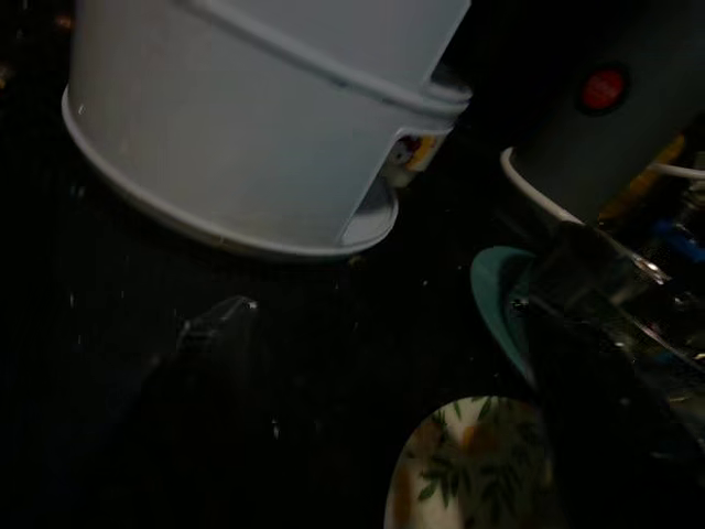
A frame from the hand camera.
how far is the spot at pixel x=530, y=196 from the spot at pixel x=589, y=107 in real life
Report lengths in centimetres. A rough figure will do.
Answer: It's about 10 cm.
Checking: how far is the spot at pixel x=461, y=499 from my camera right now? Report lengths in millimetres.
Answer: It's 188 mm away.
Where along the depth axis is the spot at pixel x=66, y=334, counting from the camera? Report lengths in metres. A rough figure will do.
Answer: It's 0.17 m away.
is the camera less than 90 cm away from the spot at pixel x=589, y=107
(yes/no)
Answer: Yes.
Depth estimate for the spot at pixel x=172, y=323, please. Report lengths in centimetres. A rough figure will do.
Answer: Approximately 19 cm.
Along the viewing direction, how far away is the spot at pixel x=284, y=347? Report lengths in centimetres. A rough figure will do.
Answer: About 21 cm.
